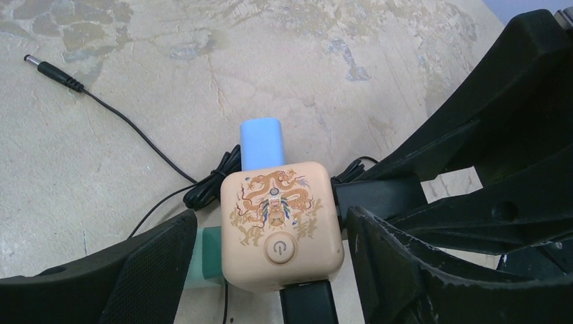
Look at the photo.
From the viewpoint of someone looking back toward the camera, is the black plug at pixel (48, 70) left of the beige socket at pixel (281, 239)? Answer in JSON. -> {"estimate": "no"}
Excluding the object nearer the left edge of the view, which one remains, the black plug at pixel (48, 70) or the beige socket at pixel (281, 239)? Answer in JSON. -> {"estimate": "the beige socket"}
